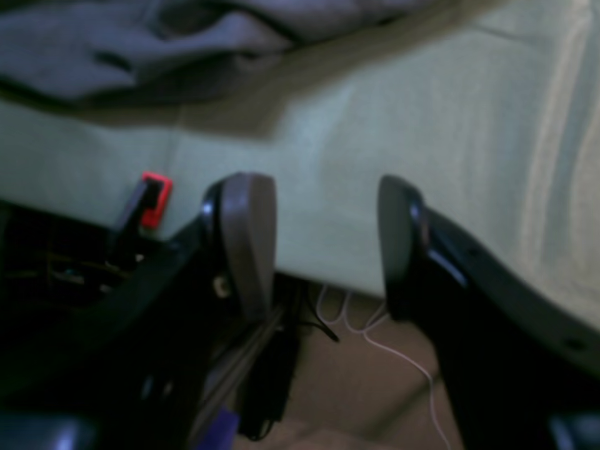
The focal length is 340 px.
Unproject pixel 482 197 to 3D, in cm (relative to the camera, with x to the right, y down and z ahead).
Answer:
(11.6, -1.7, 21.0)

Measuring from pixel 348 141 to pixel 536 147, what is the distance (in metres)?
0.120

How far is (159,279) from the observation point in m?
0.074

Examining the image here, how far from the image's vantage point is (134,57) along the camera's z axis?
0.234m

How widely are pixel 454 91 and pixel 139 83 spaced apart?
206 mm

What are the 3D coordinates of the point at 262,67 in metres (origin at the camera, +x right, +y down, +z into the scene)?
(-0.024, -0.104, 0.227)

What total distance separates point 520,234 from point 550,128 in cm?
7.1

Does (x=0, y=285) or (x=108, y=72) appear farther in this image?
(x=0, y=285)

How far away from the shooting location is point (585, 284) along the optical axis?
7.69 inches

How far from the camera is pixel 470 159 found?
0.212m

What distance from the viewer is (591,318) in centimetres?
19.4

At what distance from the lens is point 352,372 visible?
2.996 ft

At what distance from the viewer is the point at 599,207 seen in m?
0.199

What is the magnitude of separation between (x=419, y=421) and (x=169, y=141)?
3.184 feet

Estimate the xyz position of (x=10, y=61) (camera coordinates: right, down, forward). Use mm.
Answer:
(-193, -110, 242)

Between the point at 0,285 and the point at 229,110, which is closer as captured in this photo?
the point at 229,110

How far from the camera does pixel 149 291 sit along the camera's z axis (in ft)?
0.233

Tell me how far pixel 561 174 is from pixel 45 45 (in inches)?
13.68

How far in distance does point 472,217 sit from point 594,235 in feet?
0.246

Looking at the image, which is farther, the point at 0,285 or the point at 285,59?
the point at 0,285

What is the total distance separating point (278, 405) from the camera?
89.9 cm
